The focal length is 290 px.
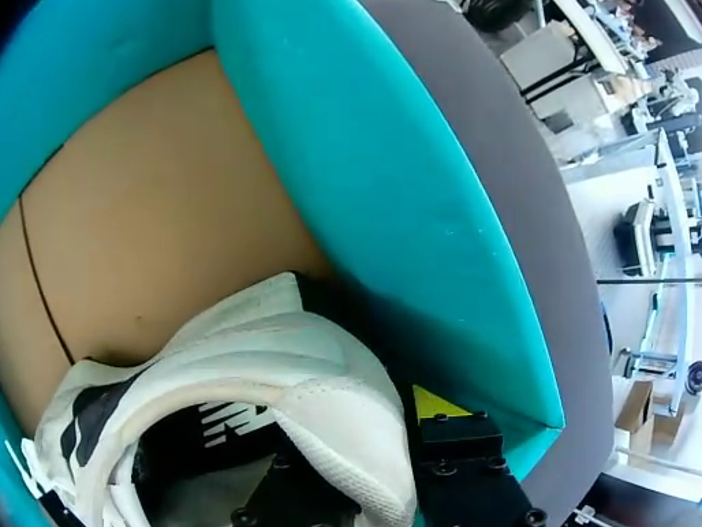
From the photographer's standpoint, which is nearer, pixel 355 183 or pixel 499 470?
pixel 499 470

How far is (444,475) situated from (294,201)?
0.544ft

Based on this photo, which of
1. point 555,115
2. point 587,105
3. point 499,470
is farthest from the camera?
point 555,115

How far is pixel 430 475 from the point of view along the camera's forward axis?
0.058 metres

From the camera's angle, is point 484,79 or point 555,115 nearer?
point 484,79

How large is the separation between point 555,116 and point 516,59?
46.0 centimetres

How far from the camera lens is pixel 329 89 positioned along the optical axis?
8.3cm

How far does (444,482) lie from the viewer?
0.054 meters

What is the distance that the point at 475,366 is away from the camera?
98mm

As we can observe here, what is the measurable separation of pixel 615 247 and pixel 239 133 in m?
2.715

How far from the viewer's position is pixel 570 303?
0.277 metres

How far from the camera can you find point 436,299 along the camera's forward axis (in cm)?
9.9

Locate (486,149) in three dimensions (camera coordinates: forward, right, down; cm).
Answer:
(24.7, 13.1, -11.6)

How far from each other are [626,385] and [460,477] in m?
2.104

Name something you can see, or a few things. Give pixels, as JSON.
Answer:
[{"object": "white shoe", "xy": [303, 382]}]

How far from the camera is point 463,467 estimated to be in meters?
0.060

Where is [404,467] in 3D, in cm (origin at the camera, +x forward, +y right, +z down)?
(6.0, 1.2, 5.3)

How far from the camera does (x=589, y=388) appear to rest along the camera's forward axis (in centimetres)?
29.5
